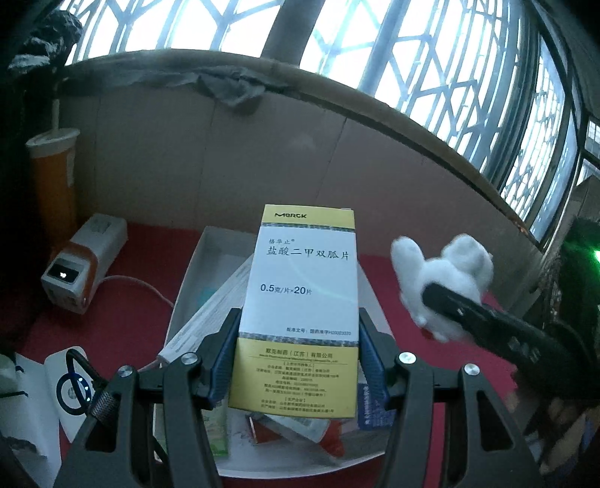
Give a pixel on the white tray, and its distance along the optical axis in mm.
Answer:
(191, 271), 258 mm

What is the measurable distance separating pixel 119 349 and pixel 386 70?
80.0 cm

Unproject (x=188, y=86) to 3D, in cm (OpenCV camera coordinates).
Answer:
(-14.9, -22.7, 22.9)

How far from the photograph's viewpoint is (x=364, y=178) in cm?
39.3

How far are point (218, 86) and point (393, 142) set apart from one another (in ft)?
1.010

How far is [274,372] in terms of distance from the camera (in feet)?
0.294

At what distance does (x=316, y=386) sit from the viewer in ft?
0.284

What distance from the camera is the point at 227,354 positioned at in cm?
8.6

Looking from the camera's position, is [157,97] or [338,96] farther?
[338,96]

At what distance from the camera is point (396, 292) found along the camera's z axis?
42.2 centimetres

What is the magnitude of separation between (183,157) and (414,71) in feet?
2.237

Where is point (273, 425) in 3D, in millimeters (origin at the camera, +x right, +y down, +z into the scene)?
(-21, 148, 157)

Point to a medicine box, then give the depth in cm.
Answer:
[300,300], 10.7 cm

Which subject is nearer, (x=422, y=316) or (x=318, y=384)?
(x=318, y=384)

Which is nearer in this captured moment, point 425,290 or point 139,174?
point 425,290

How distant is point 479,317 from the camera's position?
0.107 m

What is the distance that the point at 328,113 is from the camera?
0.309 meters

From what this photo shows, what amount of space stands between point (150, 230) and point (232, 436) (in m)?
0.327

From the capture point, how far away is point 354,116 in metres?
0.352
